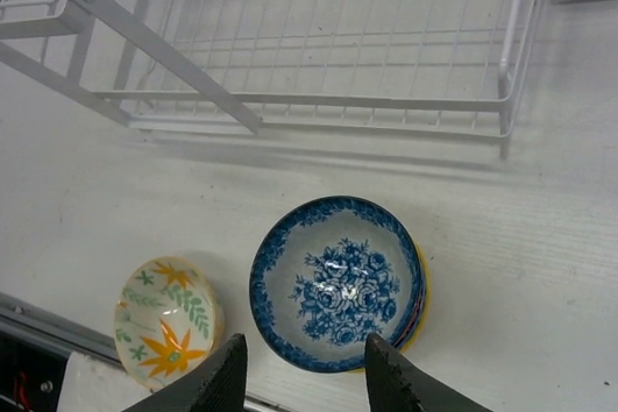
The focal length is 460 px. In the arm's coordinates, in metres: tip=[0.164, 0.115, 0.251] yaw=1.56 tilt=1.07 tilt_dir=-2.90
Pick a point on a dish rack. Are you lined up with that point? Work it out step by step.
Dish rack: at (426, 63)
Spot straight below the gripper: (419, 334)
Error right in the picture: about 0.001 m
Error up in the picture: about 0.233 m
Picture right, in the arm's axes = (cos(yaw), sin(yaw)) = (cos(1.56), sin(1.56)) = (0.011, 1.000)
Picture up, in the arm's axes = (-sin(yaw), cos(yaw)) = (-1.000, 0.011)
Move = error right * picture right + error up * picture up = 0.001 * (0.011, 1.000) + 0.233 * (-1.000, 0.011) = (-0.233, 0.004) m
New position = tip + move = (0.164, 0.115) + (-0.233, 0.004) = (-0.069, 0.119) m
Length of the move = sqrt((-0.233)^2 + 0.004^2) = 0.233 m
Lined up (within 0.02 m)? 0.233 >= 0.02, so no
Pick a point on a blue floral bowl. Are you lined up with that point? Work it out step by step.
Blue floral bowl: at (336, 276)
Spot straight below the gripper: (419, 334)
Error right in the picture: about -0.058 m
Error up in the picture: about 0.042 m
Picture right, in the arm's axes = (cos(yaw), sin(yaw)) = (cos(1.56), sin(1.56)) = (0.011, 1.000)
Picture up, in the arm's axes = (-sin(yaw), cos(yaw)) = (-1.000, 0.011)
Move = error right * picture right + error up * picture up = -0.058 * (0.011, 1.000) + 0.042 * (-1.000, 0.011) = (-0.043, -0.058) m
New position = tip + move = (0.164, 0.115) + (-0.043, -0.058) = (0.121, 0.057) m
Length of the move = sqrt((-0.043)^2 + (-0.058)^2) = 0.072 m
Lined up (within 0.02 m)? 0.072 >= 0.02, so no
